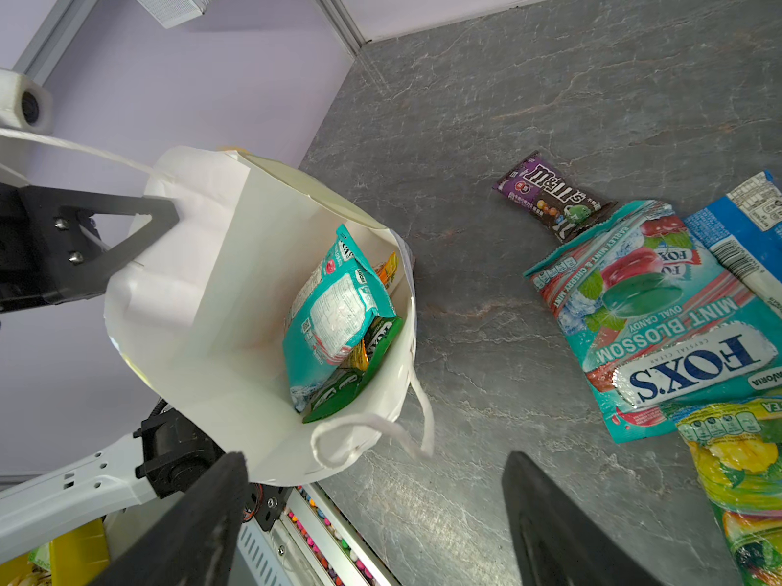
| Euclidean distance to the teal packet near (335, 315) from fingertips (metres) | 0.20 |
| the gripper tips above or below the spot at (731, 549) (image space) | above |
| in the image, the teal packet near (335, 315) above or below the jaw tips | above |
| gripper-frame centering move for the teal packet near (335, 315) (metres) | left 0.03; down 0.06 |
